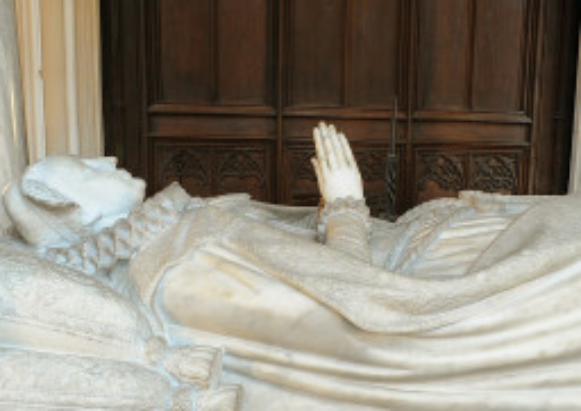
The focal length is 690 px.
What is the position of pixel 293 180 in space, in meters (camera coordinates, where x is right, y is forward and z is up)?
(0.06, 5.41, 0.18)

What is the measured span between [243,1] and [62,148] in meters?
1.66

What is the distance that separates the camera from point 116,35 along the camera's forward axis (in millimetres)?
5400

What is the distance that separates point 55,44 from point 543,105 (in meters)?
3.45

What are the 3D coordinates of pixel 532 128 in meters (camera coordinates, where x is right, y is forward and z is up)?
(1.90, 5.20, 0.61)

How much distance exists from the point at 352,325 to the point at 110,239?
71 cm

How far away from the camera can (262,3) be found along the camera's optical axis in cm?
536

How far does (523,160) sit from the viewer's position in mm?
5249

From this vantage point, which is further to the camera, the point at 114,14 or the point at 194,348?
the point at 114,14

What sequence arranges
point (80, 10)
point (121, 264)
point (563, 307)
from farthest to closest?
point (80, 10), point (121, 264), point (563, 307)

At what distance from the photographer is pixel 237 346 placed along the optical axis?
1683 millimetres

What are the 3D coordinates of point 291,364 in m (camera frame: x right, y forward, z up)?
(0.01, 1.65, -0.38)

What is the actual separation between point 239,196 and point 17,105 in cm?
112

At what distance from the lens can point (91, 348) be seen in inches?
63.9

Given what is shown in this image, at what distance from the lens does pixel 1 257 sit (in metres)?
1.70

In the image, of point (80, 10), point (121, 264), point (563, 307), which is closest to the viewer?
point (563, 307)

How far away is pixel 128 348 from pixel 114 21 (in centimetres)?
418

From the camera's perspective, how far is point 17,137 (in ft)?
9.74

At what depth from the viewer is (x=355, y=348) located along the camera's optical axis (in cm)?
161

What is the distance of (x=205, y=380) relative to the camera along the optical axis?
1604 mm

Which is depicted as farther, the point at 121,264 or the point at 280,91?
the point at 280,91

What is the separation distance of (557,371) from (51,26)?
13.8 ft

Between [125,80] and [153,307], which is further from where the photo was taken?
[125,80]
